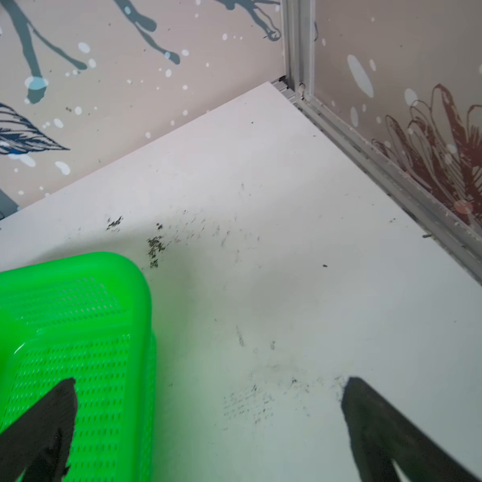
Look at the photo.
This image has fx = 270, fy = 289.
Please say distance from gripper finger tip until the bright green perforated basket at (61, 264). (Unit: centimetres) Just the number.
23.3
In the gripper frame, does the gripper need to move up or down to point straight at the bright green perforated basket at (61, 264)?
down
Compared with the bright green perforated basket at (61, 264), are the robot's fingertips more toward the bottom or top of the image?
bottom
